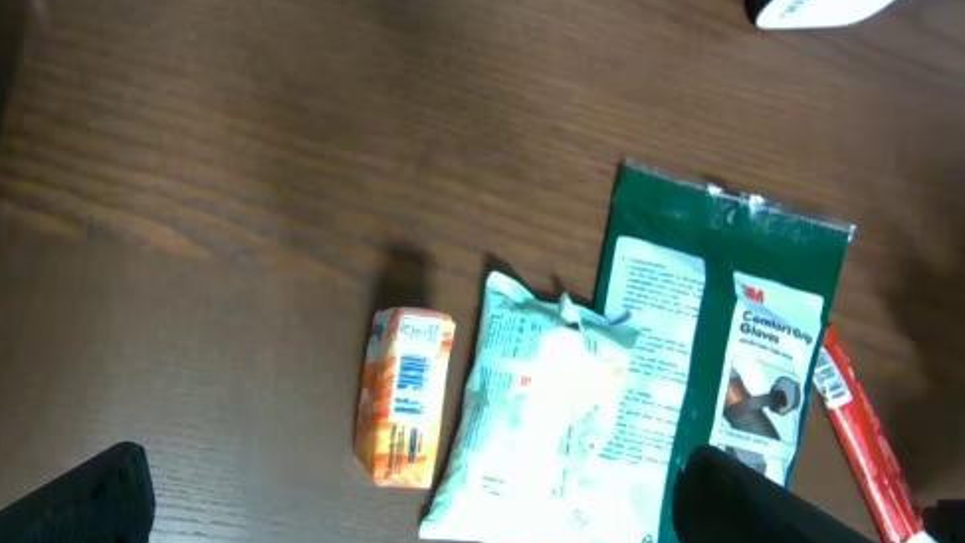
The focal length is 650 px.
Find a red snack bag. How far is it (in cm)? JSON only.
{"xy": [855, 423], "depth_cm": 36.3}
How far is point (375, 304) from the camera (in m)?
0.327
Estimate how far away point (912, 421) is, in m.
0.384
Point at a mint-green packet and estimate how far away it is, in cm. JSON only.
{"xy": [724, 264], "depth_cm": 35.5}
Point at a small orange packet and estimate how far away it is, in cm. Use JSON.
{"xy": [411, 335], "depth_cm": 27.5}
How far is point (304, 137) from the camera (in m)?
0.330
